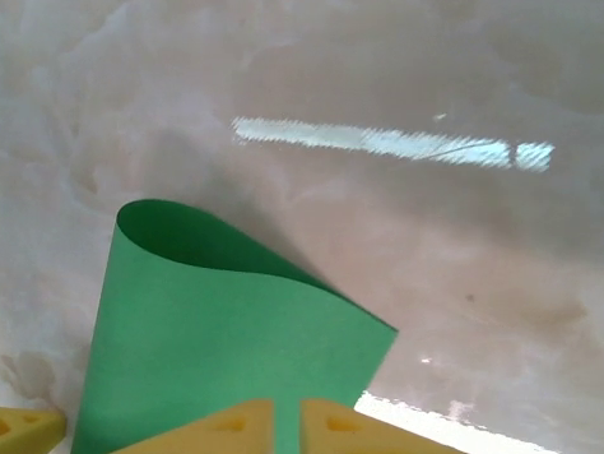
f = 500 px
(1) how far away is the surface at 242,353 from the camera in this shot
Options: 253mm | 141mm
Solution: 141mm
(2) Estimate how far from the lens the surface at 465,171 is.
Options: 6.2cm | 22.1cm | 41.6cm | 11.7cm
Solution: 11.7cm
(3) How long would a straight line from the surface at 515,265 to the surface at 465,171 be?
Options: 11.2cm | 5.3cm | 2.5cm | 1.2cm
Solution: 2.5cm
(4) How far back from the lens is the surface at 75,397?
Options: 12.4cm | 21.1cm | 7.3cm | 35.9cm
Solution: 21.1cm
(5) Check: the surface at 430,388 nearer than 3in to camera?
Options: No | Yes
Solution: No
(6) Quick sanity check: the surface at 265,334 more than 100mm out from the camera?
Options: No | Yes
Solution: Yes
